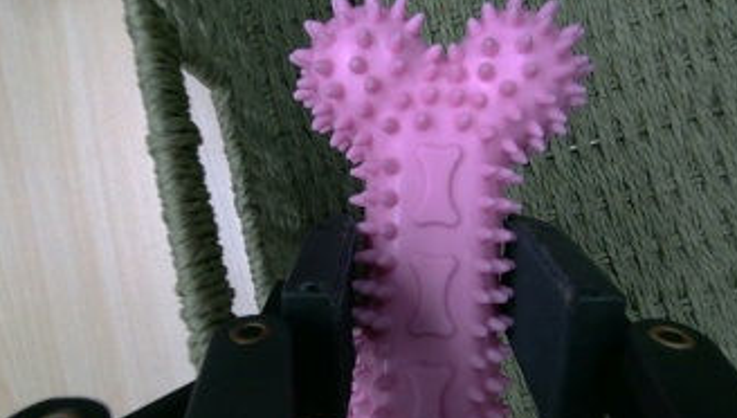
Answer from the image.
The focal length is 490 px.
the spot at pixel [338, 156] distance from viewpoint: 9 inches
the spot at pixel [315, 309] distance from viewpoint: 3 inches
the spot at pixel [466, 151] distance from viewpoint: 3 inches
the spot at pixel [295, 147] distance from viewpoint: 9 inches
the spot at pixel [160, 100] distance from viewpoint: 5 inches
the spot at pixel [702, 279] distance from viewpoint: 8 inches
